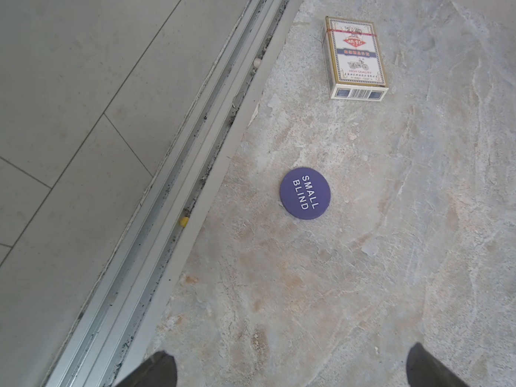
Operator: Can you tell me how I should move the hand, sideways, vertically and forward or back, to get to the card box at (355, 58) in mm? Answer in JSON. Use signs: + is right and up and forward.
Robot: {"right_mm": 68, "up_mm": 111, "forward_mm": 247}
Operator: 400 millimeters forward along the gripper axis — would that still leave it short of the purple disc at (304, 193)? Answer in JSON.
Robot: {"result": false}
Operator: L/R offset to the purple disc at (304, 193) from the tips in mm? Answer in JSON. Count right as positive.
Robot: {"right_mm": 10}
